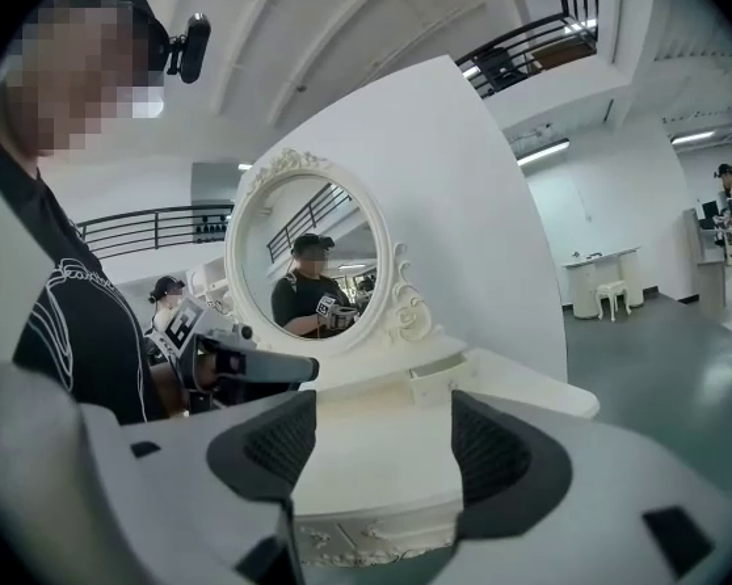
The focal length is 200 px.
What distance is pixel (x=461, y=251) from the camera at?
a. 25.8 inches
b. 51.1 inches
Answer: a
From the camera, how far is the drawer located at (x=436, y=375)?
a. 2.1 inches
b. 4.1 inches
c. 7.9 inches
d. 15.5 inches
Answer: d
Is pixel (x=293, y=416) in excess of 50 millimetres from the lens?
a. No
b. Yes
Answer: b
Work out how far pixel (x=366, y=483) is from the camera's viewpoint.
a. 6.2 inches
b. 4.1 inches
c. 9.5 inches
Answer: c
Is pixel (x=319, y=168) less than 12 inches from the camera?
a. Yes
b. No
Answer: b
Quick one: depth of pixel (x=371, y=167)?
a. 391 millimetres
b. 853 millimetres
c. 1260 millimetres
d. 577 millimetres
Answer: b
